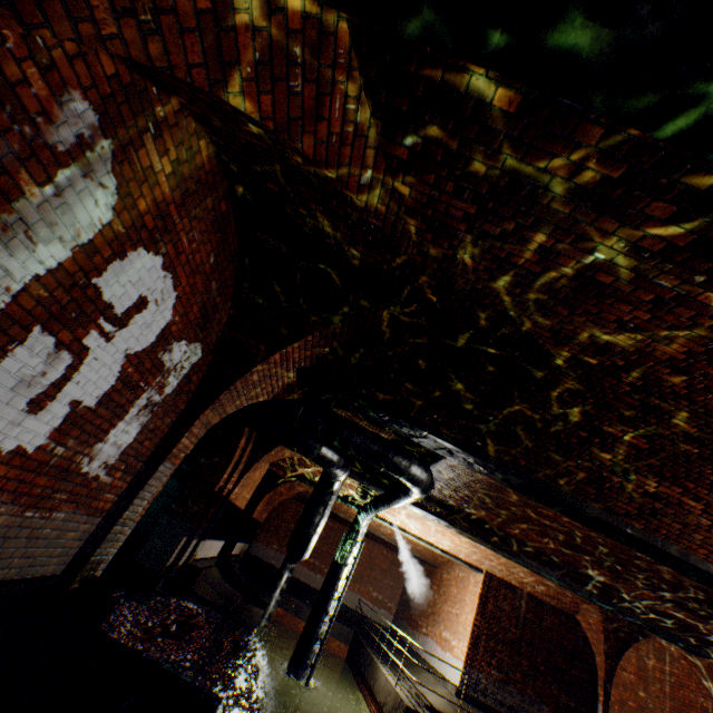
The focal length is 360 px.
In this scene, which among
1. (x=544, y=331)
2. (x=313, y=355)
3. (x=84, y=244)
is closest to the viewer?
(x=84, y=244)

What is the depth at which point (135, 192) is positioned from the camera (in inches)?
109

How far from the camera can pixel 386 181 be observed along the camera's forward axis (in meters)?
2.88

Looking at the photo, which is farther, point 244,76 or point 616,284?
point 616,284

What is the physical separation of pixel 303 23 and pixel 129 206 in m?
1.82

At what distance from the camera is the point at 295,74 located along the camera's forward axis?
7.13 feet

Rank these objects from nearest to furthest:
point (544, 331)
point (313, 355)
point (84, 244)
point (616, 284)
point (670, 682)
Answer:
point (84, 244), point (616, 284), point (544, 331), point (313, 355), point (670, 682)

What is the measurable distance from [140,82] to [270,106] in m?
0.96

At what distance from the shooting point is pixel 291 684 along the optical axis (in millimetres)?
11250

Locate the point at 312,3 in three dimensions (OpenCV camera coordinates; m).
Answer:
(-0.24, -1.88, 1.91)

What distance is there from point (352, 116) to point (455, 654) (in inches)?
663

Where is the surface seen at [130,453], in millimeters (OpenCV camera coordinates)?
(-2778, 1201, 4391)

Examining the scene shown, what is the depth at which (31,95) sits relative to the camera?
191cm

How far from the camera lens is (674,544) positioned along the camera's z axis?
529 centimetres

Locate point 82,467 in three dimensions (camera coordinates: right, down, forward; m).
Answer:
(-2.81, 1.14, 3.67)

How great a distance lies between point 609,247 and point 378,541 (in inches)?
932

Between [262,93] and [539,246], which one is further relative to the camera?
[539,246]

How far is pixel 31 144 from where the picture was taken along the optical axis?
2.01 m

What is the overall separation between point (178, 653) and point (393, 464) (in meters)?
5.16

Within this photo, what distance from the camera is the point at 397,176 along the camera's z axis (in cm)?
280

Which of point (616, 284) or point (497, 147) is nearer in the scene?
point (497, 147)

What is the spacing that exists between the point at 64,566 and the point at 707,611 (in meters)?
12.2

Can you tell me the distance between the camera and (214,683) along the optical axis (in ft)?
21.3
